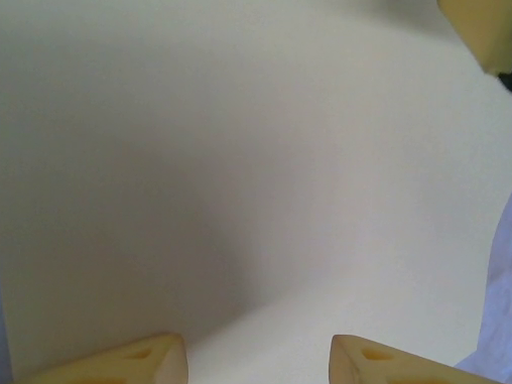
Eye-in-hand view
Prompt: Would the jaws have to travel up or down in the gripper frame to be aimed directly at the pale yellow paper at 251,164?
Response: It's up in the gripper's frame.

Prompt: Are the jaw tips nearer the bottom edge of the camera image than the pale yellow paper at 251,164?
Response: Yes.

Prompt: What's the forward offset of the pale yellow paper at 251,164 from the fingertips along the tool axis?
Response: Around 2.2 cm forward.

